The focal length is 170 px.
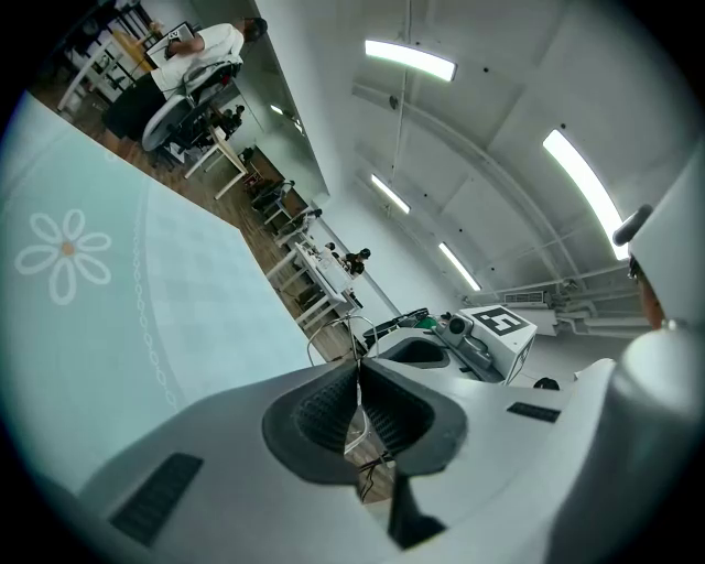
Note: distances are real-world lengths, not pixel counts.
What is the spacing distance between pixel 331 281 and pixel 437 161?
2.782m

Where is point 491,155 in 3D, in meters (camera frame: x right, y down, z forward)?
(1.973, -1.774, 1.658)

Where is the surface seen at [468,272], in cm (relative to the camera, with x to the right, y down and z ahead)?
(230.0, -11.4, 299.2)

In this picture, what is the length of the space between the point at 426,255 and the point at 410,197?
64.04 inches

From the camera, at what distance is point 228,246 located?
48.2 centimetres

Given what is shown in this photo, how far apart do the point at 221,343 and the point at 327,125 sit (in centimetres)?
401.8

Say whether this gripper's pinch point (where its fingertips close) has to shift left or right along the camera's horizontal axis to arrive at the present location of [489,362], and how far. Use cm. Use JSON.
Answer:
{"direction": "right", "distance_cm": 11.8}

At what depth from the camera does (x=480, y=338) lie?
143mm

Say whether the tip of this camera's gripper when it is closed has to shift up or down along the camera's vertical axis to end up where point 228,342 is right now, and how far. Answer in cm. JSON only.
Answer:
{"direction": "down", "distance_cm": 7.2}

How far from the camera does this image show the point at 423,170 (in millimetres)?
2795

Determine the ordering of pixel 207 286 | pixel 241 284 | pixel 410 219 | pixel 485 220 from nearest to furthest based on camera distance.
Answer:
1. pixel 207 286
2. pixel 241 284
3. pixel 485 220
4. pixel 410 219

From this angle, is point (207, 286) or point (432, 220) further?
point (432, 220)

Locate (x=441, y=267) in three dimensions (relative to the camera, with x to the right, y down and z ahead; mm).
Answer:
(2365, -307, 4275)

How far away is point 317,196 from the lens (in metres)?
4.490

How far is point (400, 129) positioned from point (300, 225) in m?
2.952

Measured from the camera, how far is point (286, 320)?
54.1 centimetres

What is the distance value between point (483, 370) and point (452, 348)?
0.126 feet

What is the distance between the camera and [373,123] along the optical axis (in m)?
2.666

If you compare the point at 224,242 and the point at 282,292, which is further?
the point at 282,292

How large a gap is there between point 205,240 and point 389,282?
4.139m

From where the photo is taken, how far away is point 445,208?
303.8cm

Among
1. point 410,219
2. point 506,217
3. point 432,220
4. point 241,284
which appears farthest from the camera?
point 410,219

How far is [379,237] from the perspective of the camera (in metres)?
4.471

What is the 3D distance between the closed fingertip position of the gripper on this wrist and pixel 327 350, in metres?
2.617

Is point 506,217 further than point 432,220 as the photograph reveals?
No

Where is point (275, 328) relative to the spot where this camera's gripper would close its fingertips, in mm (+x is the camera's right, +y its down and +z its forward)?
(-240, 95, 339)

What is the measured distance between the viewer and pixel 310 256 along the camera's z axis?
7.000ft
